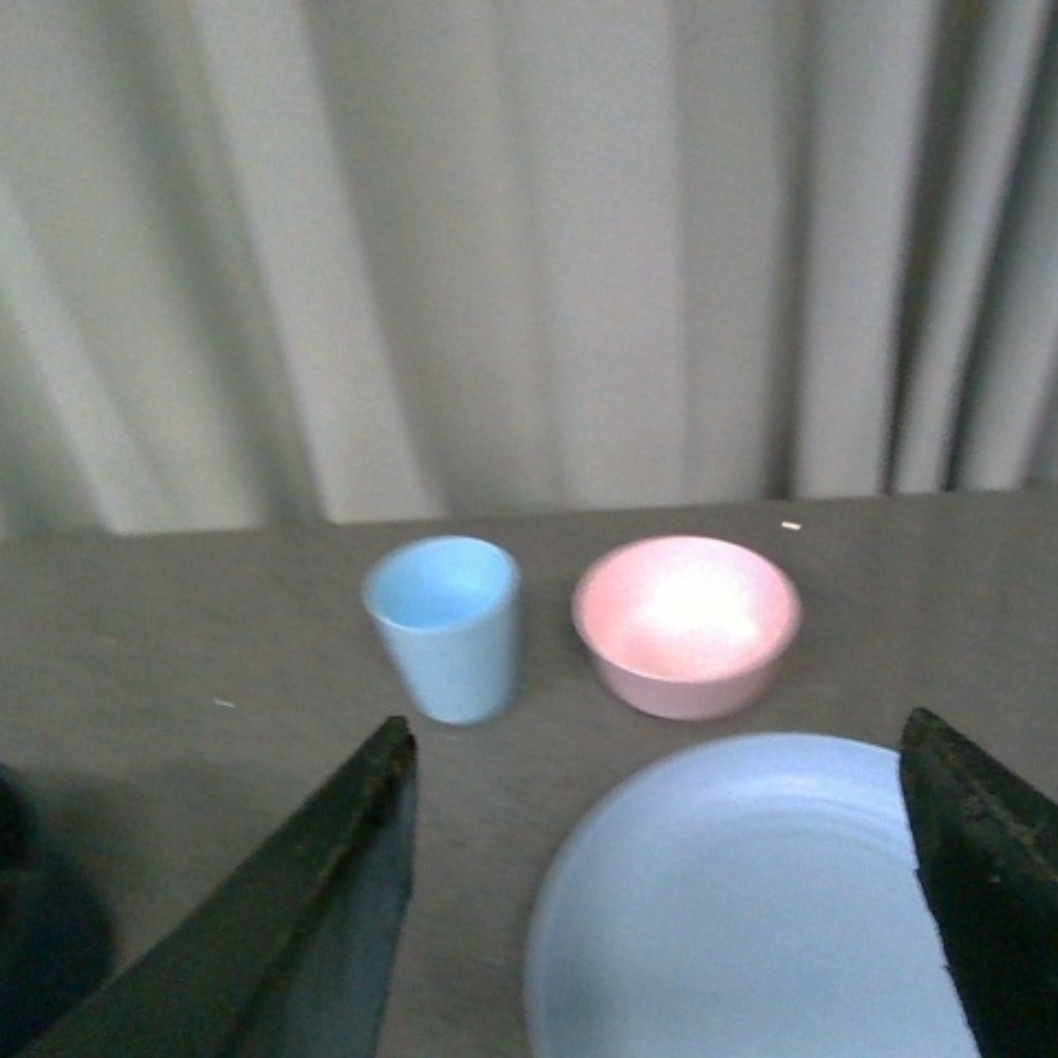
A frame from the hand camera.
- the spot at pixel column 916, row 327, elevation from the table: 13.0 cm
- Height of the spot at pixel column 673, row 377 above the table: 11.4 cm
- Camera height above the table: 36.7 cm
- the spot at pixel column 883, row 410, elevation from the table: 7.4 cm
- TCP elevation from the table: 29.0 cm
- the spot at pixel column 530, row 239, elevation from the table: 20.5 cm
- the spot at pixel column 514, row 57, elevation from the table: 30.8 cm
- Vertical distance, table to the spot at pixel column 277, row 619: 0.0 cm
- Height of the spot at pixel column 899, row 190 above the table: 22.7 cm
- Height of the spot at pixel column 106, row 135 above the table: 28.8 cm
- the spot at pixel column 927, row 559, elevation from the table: 0.0 cm
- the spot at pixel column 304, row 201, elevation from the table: 24.6 cm
